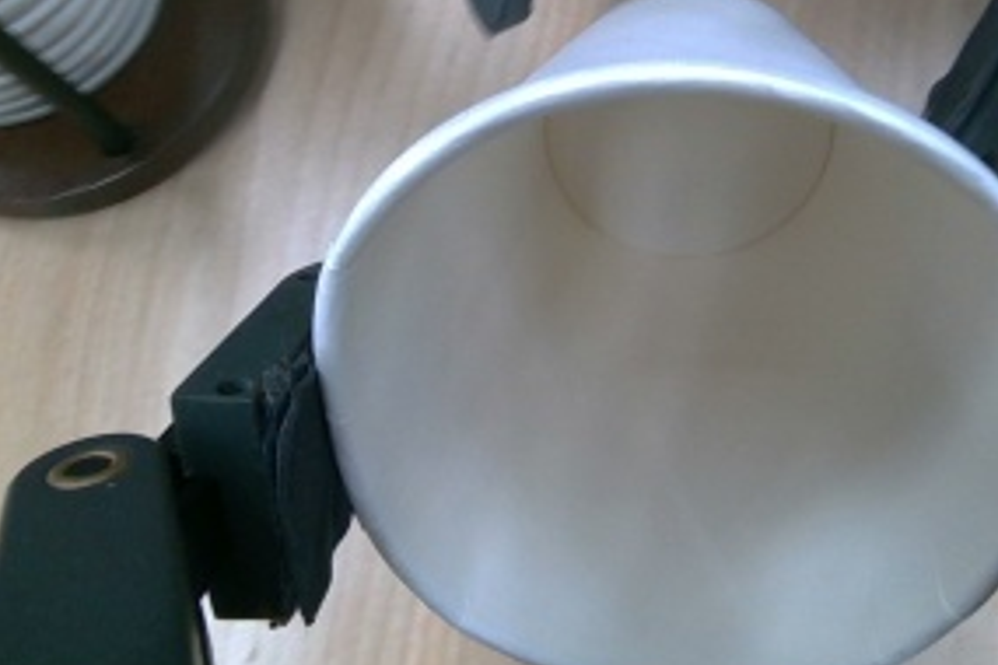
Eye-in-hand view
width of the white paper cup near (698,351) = 66 millimeters.
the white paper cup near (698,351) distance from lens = 109 millimeters.
